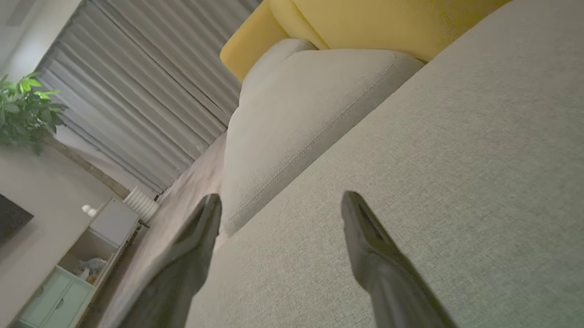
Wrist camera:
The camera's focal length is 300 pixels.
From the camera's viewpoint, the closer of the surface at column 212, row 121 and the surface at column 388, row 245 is the surface at column 388, row 245.
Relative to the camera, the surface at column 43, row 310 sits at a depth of 174 centimeters.
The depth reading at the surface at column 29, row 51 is 311 centimeters.
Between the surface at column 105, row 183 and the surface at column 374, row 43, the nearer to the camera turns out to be the surface at column 374, row 43.
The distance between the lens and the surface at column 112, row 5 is 312 centimeters.
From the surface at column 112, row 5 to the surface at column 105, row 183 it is 190 centimeters.
